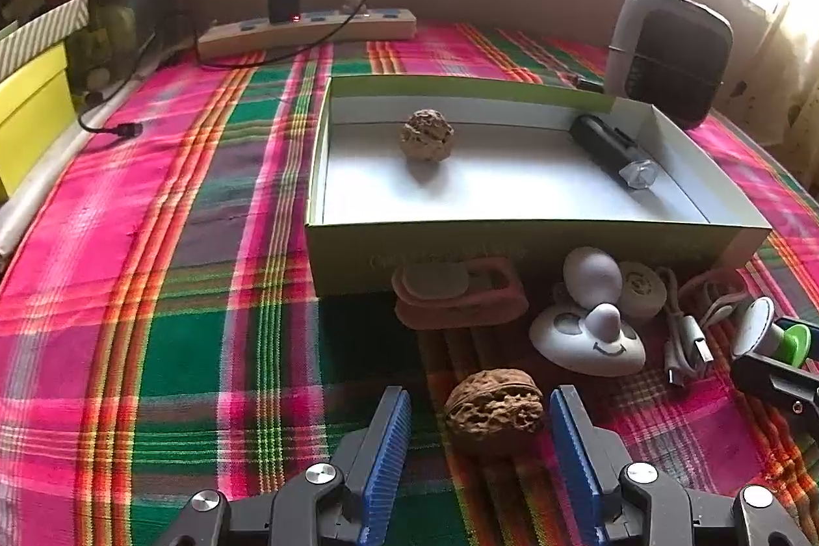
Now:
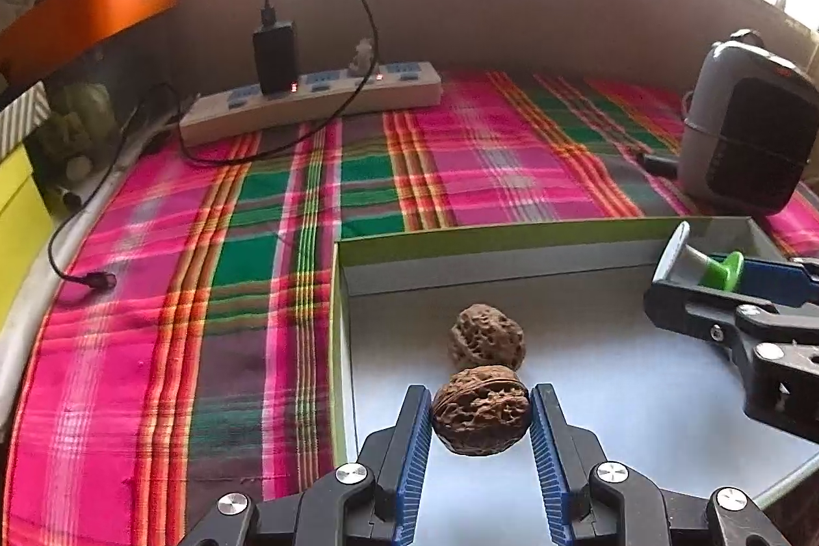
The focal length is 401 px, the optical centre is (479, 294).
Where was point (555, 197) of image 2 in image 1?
hidden
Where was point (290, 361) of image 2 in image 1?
[283, 156]
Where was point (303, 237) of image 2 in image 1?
[300, 99]
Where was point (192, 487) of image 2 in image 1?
[187, 228]
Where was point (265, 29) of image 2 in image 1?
out of view
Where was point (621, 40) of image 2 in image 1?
[578, 6]
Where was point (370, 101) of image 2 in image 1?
[357, 32]
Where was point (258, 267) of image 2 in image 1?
[264, 113]
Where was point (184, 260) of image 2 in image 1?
[204, 114]
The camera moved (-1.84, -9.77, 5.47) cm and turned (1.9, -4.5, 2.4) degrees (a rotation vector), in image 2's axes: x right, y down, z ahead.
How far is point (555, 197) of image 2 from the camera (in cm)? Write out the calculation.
Match in image 1: hidden, so can't triangulate
Depth ≈ 25.5 cm
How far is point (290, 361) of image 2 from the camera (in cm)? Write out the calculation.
Match in image 1: (283, 156)
Lens distortion: too large to triangulate
Depth ≈ 15.9 cm
